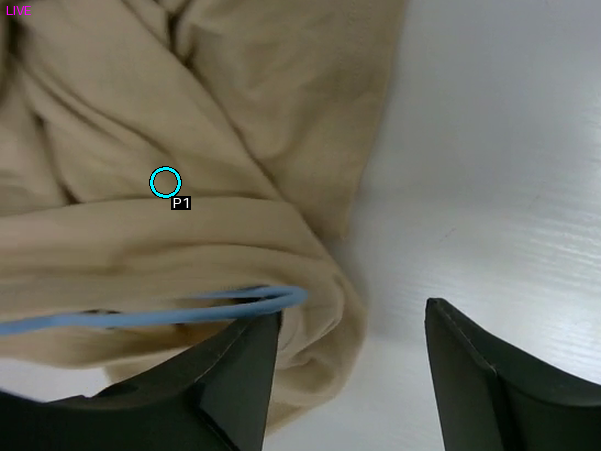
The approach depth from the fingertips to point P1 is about 0.07 m.
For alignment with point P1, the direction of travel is left.
